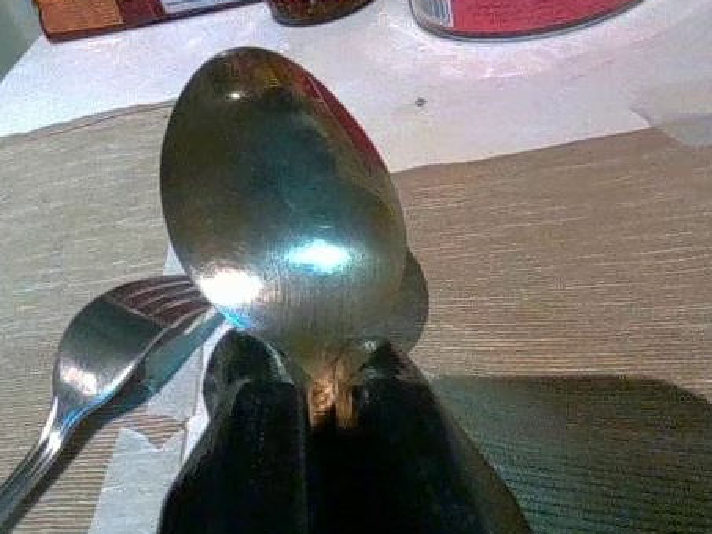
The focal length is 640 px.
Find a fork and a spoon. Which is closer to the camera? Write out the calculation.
Fork: at (109, 343), depth ≈ 15.4 cm
Spoon: at (280, 195), depth ≈ 10.4 cm
Compare the depths: 10.4 < 15.4
Answer: spoon
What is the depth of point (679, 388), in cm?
11.7
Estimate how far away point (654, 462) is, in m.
0.109
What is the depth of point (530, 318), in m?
0.139
